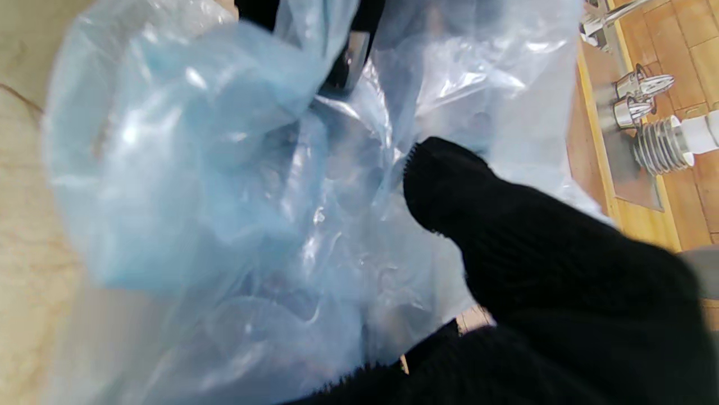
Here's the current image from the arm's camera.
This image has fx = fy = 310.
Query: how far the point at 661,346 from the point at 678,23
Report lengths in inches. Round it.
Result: Around 21 in
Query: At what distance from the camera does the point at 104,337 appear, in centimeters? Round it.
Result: Around 10 cm
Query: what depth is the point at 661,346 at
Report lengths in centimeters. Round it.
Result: Around 5 cm
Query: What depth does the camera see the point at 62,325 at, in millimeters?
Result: Around 96 mm
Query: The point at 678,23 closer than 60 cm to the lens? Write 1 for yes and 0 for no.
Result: 1
